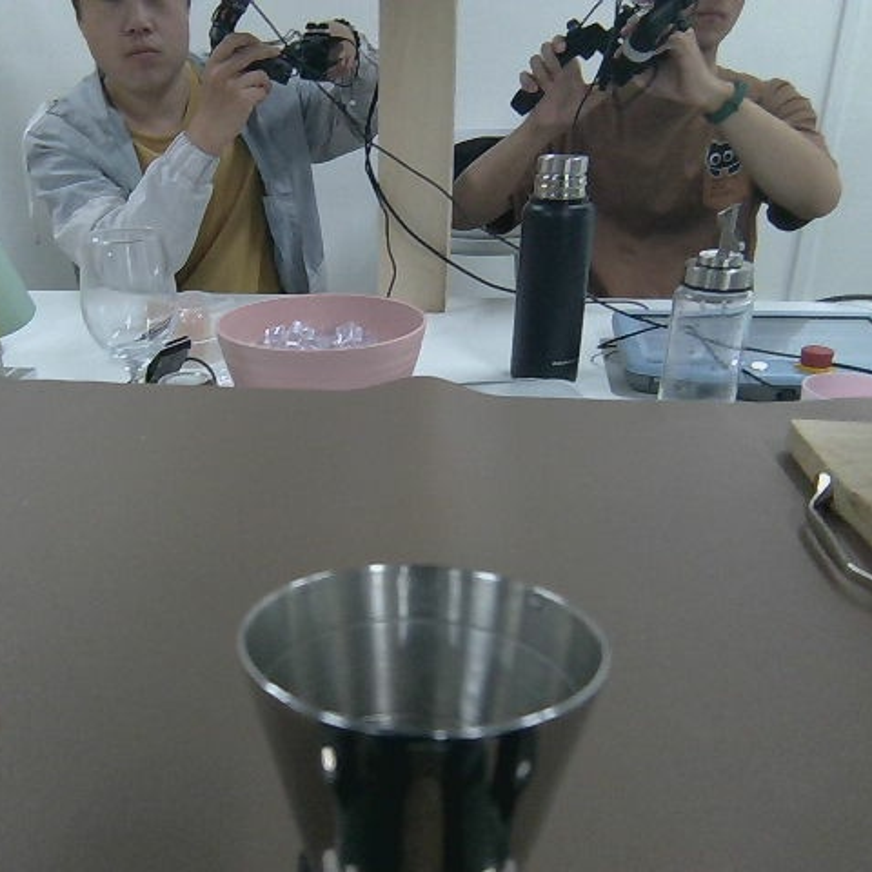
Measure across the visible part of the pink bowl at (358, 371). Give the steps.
Real size ≈ 17.5 cm
Opposite edges: (218, 341), (420, 341)
Apparent size = 420 - 218 = 202 px
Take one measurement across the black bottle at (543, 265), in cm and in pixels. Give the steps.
Real size ≈ 6.6 cm
Opposite edges: (520, 263), (587, 269)
Apparent size = √((587 - 520)² + (269 - 263)²) = 67 px
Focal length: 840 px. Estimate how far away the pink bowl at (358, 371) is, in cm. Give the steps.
Depth = focal length × real size / apparent size = 840 × 17.5 / 202 = 72.8 cm
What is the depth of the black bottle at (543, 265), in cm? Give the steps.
Depth = focal length × real size / apparent size = 840 × 6.6 / 67 = 82.7 cm
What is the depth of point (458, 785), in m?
0.151
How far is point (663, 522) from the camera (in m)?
0.410
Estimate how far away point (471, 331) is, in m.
1.068
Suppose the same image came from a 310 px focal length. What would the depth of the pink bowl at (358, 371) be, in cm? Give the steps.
Depth = focal length × real size / apparent size = 310 × 17.5 / 202 = 26.9 cm
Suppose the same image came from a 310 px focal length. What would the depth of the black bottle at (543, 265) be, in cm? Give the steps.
Depth = focal length × real size / apparent size = 310 × 6.6 / 67 = 30.5 cm
